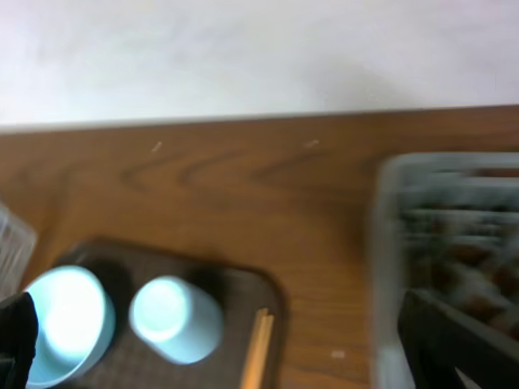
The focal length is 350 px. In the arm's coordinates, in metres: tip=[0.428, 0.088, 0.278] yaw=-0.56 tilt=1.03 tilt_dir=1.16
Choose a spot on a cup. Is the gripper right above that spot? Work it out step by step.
Cup: at (175, 317)
Where the gripper would land: below the picture
Error right in the picture ~ -0.090 m
Error up in the picture ~ 0.053 m
Picture right, in the arm's axes = (cos(yaw), sin(yaw)) = (cos(-0.56), sin(-0.56)) = (0.847, -0.531)
Picture up, in the arm's axes = (-sin(yaw), cos(yaw)) = (0.531, 0.847)
Move = error right * picture right + error up * picture up = -0.090 * (0.847, -0.531) + 0.053 * (0.531, 0.847) = (-0.048, 0.093) m
Goal = tip + move = (0.428, 0.088) + (-0.048, 0.093) = (0.380, 0.181) m
Length of the move = sqrt((-0.048)**2 + 0.093**2) = 0.105 m
Lined up (within 0.02 m)? 0.105 >= 0.02, so no
